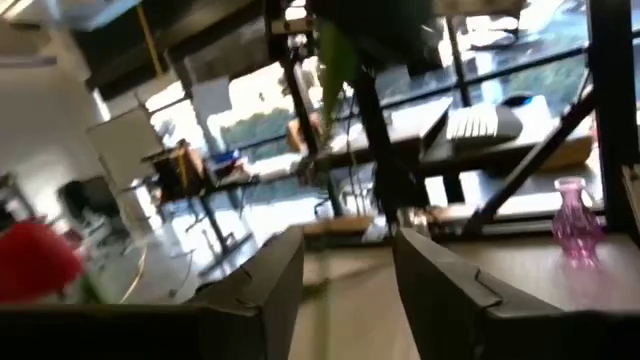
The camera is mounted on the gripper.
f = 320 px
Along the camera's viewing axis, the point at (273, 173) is 2445 mm out.
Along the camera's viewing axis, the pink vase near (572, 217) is 487 mm out.
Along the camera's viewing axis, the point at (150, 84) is 3922 mm out.
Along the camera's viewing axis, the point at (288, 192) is 3863 mm out.
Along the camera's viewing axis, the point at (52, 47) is 3924 mm out.
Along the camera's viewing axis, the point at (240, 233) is 3878 mm out.
